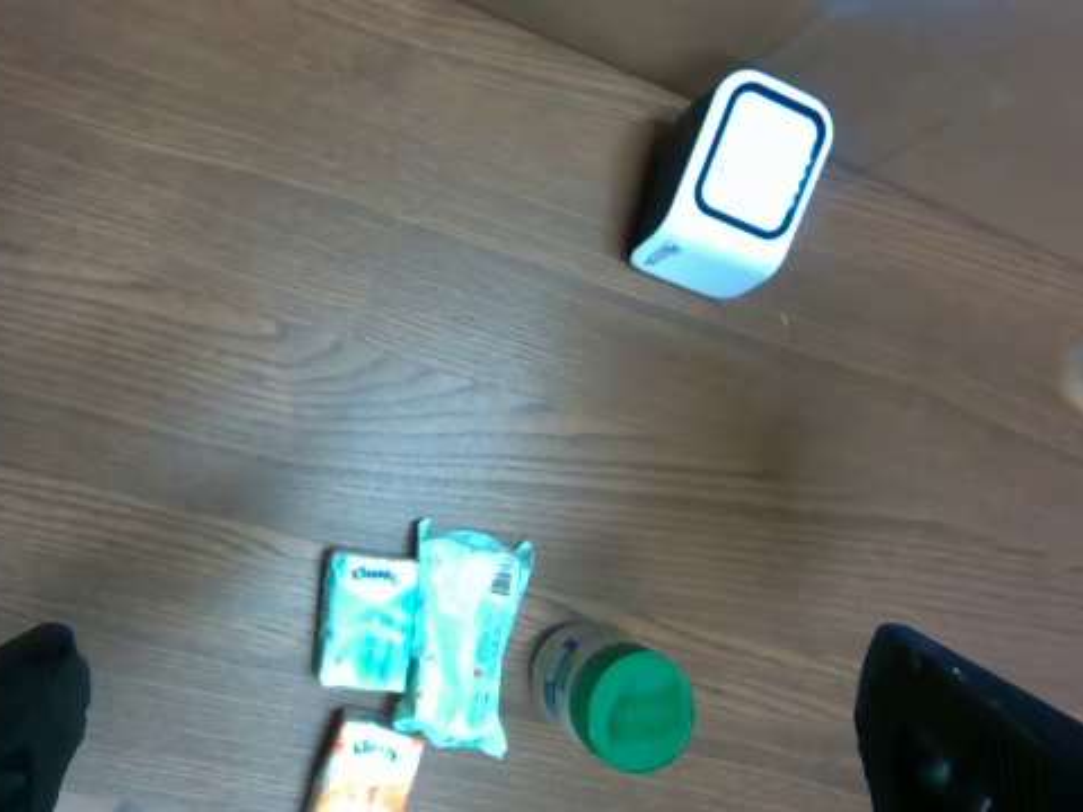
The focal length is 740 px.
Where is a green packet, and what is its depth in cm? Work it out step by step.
Location: (474, 574)
Edges: (446, 745), (477, 533)
Size in pixels = √((477 − 446)² + (745 − 533)²) = 214 px
Actual size ≈ 12.3 cm
Distance = focal length × actual size ÷ size in pixels = 740 × 12.3 ÷ 214 = 42.5 cm
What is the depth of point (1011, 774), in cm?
6.3
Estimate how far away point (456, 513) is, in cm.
46.7
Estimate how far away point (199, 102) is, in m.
0.450
